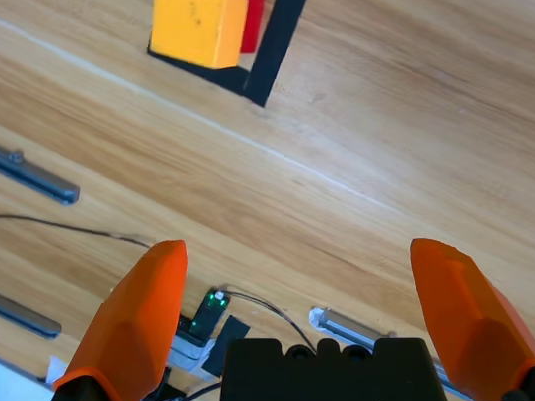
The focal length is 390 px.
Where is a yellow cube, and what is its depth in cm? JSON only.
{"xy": [198, 18], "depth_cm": 21.0}
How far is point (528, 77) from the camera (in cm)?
25.4
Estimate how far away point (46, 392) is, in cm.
53.0
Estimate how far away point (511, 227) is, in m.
0.30
